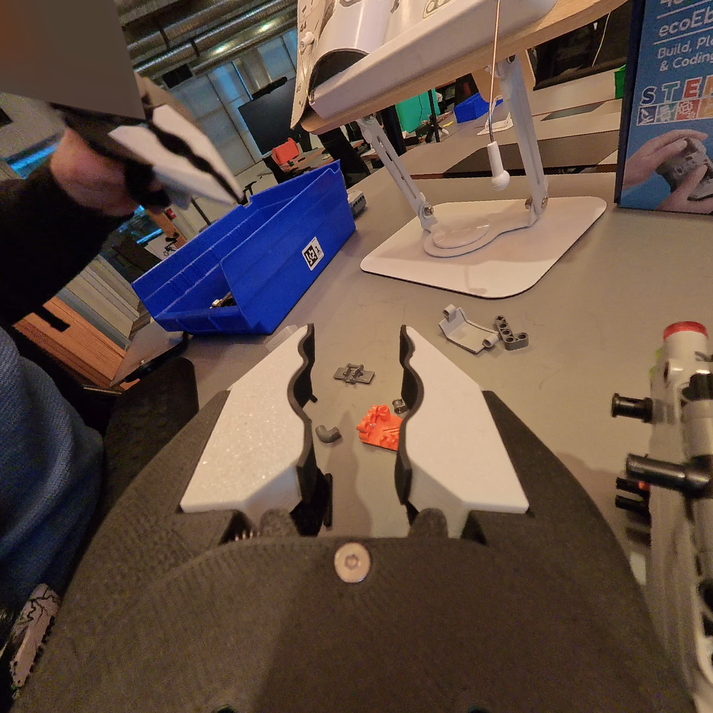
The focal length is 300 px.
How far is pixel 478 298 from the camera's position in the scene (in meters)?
0.265

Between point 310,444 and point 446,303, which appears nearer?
point 310,444

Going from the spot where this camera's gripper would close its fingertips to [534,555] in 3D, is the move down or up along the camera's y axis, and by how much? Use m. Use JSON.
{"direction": "down", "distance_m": 0.051}

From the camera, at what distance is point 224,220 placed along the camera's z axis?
0.517m

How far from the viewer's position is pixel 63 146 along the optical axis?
0.903 feet

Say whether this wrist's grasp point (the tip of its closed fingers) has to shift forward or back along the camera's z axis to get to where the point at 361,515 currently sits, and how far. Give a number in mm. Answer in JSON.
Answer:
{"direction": "forward", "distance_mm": 21}

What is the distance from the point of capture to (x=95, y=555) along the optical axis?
0.176ft

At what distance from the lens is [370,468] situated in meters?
0.192

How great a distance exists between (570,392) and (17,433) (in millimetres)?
341

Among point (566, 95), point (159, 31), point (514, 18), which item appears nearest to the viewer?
point (514, 18)

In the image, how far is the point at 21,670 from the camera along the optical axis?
0.156 meters

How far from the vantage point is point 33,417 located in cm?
20.7

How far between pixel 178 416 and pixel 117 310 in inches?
198.20

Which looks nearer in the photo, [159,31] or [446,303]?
[446,303]

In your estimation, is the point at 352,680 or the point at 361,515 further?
the point at 361,515

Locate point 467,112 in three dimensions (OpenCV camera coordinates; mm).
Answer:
(800, -1753, 2151)

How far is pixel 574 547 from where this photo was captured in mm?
55

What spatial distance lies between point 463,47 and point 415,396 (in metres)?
0.225

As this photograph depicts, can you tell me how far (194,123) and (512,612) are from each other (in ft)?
1.287

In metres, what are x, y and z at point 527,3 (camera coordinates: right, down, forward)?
(0.086, -0.178, 0.151)

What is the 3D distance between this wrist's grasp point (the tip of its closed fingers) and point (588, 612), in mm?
124

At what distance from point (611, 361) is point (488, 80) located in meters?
2.095

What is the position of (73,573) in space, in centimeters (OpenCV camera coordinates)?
(-19.2, 14.7, 20.3)

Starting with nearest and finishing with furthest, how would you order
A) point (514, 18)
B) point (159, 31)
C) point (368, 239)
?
1. point (514, 18)
2. point (368, 239)
3. point (159, 31)

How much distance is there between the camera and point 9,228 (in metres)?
0.321

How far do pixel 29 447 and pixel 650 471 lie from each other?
30.4 centimetres

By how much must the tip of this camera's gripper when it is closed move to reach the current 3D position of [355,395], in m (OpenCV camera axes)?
(-0.001, 0.047, 0.089)
